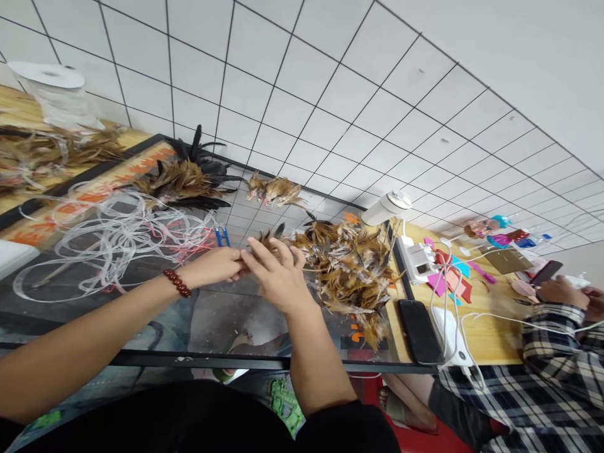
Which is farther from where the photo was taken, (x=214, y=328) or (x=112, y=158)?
(x=214, y=328)

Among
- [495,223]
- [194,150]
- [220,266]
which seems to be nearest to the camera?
[220,266]

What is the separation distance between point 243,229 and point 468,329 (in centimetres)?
94.2

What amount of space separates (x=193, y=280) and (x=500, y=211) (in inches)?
41.97

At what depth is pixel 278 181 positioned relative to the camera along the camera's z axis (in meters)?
0.551

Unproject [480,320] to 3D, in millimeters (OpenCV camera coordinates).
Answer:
(549, 380, 578)

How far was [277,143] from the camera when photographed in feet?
1.801

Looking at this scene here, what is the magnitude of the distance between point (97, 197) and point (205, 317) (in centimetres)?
87.5

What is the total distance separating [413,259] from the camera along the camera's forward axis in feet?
1.970

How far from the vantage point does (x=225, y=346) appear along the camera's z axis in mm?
902

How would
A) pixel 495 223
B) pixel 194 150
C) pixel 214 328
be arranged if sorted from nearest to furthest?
pixel 194 150 → pixel 495 223 → pixel 214 328

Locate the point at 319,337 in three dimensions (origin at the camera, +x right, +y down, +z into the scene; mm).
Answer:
(26, 220, 295)

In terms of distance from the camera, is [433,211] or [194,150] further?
[433,211]

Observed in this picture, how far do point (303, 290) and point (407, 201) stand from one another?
1.594 ft

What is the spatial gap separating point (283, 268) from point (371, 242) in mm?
232

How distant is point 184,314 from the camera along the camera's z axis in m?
0.501

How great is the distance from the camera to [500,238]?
750mm

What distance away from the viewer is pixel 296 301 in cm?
30.7

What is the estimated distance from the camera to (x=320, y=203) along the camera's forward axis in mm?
745

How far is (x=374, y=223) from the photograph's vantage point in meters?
0.659

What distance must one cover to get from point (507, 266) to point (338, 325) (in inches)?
39.73

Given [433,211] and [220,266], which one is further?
[433,211]

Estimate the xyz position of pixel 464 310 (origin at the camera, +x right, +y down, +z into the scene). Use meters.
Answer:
(0.508, 0.349, 0.592)
